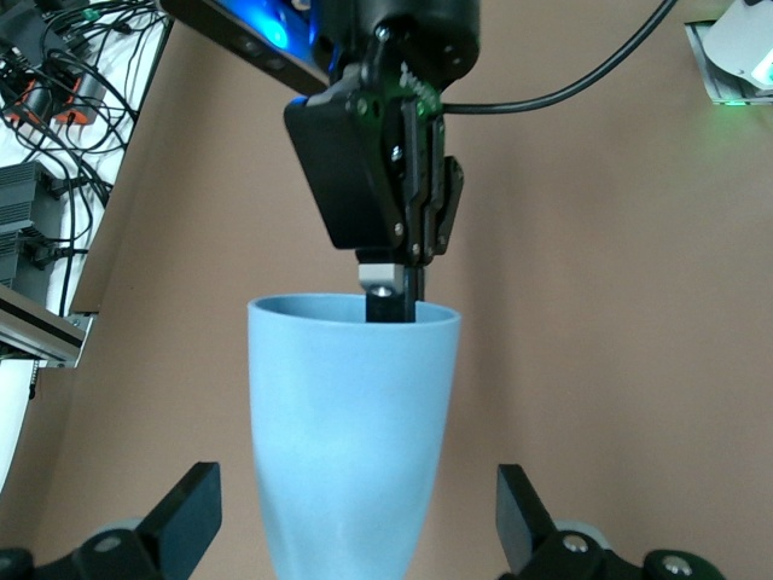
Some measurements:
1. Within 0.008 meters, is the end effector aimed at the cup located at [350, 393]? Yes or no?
No
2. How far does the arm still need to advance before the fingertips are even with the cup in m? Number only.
0.035
